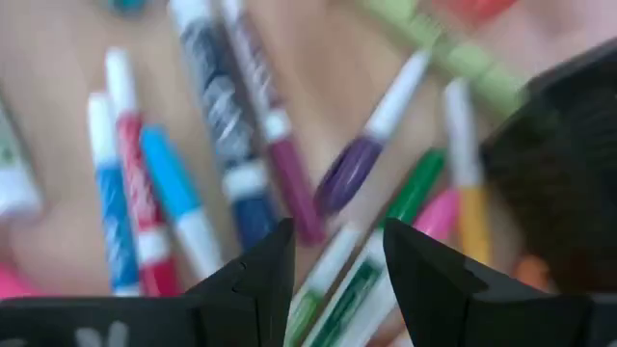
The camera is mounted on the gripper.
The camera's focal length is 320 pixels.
Vertical TCP aim correction toward the green-and-white marker seen at (362,280) (wrist cam) ... down
remaining stroke from the jaw tips to the green-and-white marker seen at (362,280) ... 0.009 m
the green-and-white marker seen at (362,280) offset left or right of the gripper ... right 0.011 m
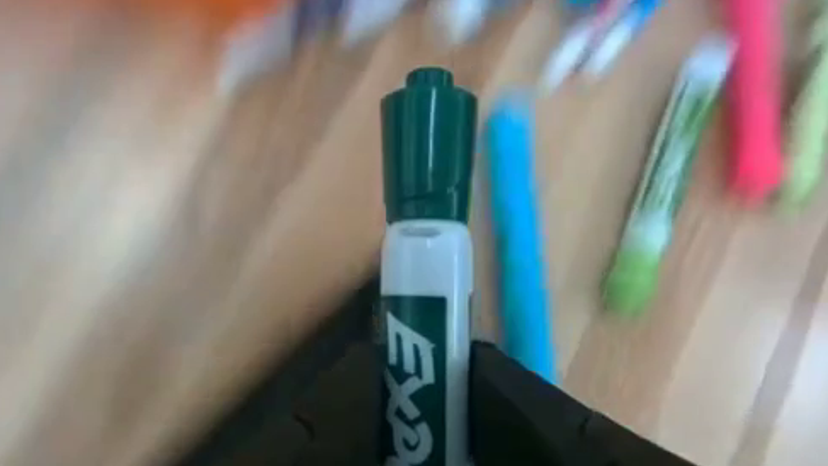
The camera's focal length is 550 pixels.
Vertical TCP aim correction toward the green-capped marker (wrist cam) ... up
the green-capped marker offset left or right of the gripper ... left 0.002 m
